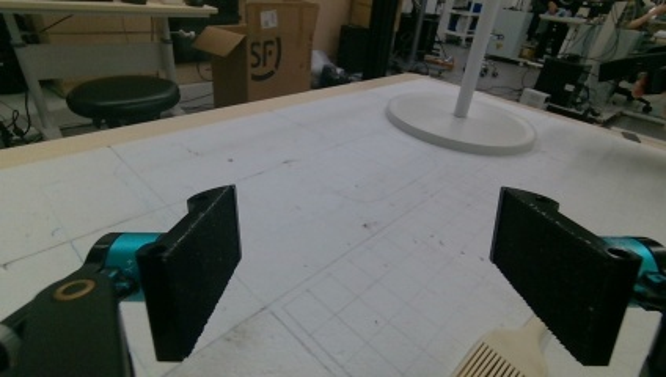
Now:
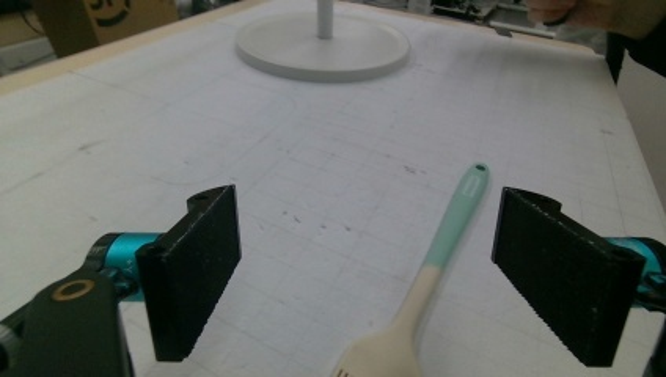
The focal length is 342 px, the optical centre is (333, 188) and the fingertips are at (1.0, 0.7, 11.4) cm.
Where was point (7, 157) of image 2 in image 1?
[241, 158]
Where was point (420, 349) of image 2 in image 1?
[545, 352]
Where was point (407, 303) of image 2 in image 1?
[533, 320]
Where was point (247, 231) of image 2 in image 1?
[404, 241]
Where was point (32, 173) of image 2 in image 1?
[256, 171]
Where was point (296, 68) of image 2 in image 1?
[436, 135]
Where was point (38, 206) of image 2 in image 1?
[263, 192]
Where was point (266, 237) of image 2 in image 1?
[418, 249]
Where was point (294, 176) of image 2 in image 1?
[438, 213]
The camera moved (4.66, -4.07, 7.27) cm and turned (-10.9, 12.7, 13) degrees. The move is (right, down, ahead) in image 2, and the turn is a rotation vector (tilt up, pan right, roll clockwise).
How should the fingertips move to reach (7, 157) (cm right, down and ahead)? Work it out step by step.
Same point in image 1: (241, 158)
Lens distortion: small
With the camera's turn undone = (241, 158) rotated by (10.9, -12.7, -13) degrees = (136, 119)
Parallax in x = 136 - 7 = 129 px
Pixels from centre = 136 - 333 = -197 px
Depth = (focal length * move right - pixels from centre * move ahead) / parallax = (342 * 4.66 - (-197) * 7.27) / 129 = (1593.72 - (-1432.19)) / 129 = 3025.91 / 129 = 23.5 cm
Right of the camera ~ -22.6 cm
Down from the camera ~ -2.1 cm
Offset = (right, down, depth) - fingertips = (-22.6, -2.1, 23.5) - (1.0, 0.7, 11.4) = (-23.6, -2.8, 12.1) cm
Would closing now pinch that exact spot? no
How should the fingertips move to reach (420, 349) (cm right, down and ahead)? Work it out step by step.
Same point in image 1: (545, 352)
Lens distortion: small
With the camera's turn undone = (545, 352) rotated by (10.9, -12.7, -13) degrees = (463, 231)
Parallax in y = 231 - 349 = -118 px
Pixels from centre = 231 - 188 = 43 px
Depth = (focal length * move down - pixels from centre * move ahead) / parallax = (342 * (-4.07) - 43 * 7.27) / (-118) = (-1391.94 - 312.61) / (-118) = -1704.55 / (-118) = 14.4 cm
Right of the camera = (x - centre x) * depth / focal length = (420 - 333) * 14.4 / 342 = 3.7 cm
Down from the camera = (y - centre y) * depth / focal length = (349 - 188) * 14.4 / 342 = 6.8 cm
Offset = (right, down, depth) - fingertips = (3.7, 6.8, 14.4) - (1.0, 0.7, 11.4) = (2.7, 6.1, 3.0) cm
Would closing now pinch that exact spot? no
